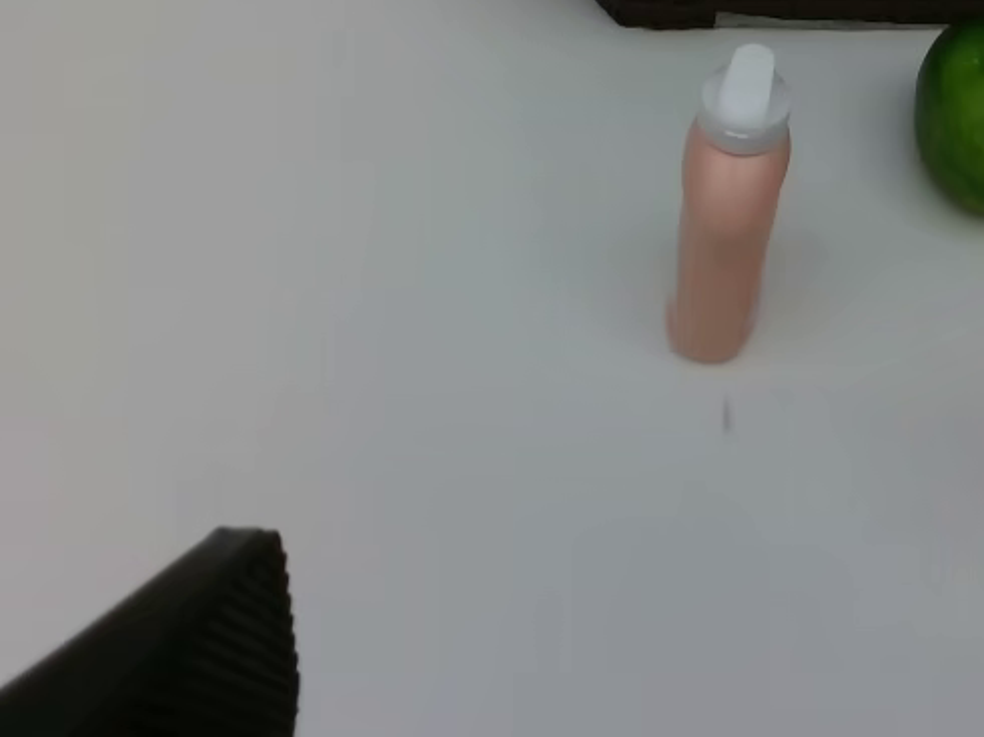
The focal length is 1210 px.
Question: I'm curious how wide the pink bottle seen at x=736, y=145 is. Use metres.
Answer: Around 0.028 metres, I'd say.

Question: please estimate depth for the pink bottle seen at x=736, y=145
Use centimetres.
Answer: Maybe 35.2 centimetres.

